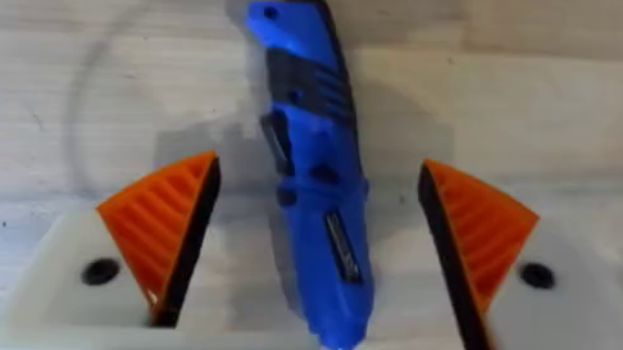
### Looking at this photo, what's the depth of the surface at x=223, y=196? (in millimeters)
280 millimeters

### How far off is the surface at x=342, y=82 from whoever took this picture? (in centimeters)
23.9 centimeters

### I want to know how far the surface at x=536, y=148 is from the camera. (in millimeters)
321 millimeters

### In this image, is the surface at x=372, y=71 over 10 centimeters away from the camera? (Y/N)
Y

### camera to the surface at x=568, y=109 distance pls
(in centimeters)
31.9 centimeters

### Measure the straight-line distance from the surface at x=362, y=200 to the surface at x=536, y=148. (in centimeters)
15.3 centimeters

